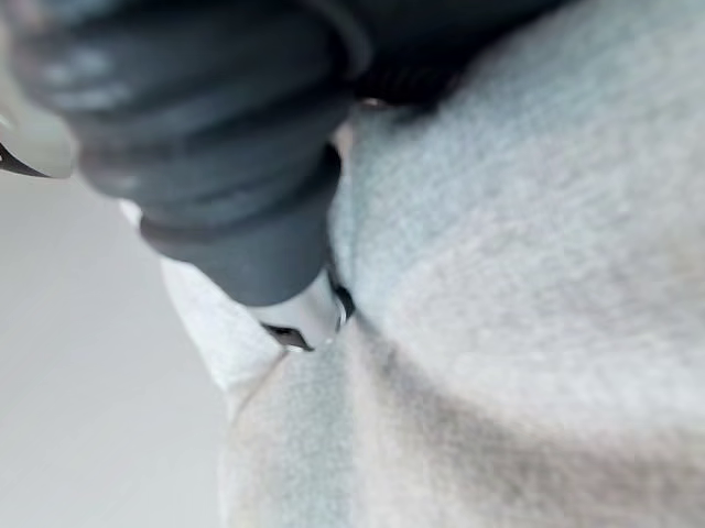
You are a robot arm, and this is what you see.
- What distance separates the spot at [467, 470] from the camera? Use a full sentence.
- The range from the camera to the spot at [467, 470] is 8.1 centimetres.
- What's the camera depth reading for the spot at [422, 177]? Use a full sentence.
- Relative to the camera, the spot at [422, 177] sits at a depth of 8.5 centimetres.
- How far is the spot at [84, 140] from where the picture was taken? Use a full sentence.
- In camera coordinates, the spot at [84, 140] has a depth of 6.2 centimetres.
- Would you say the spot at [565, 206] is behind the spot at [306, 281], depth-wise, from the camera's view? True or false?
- false
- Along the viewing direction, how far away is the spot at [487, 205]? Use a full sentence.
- The spot at [487, 205] sits 7.6 centimetres from the camera.
